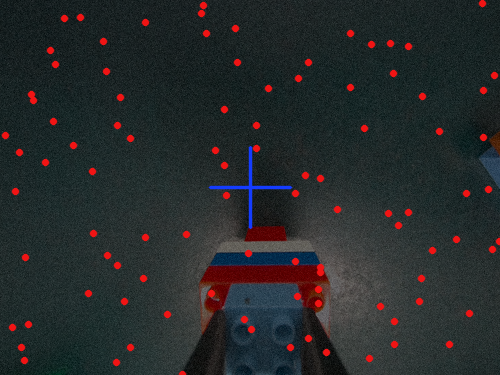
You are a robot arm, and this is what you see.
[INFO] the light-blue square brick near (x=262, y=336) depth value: 8.6 cm
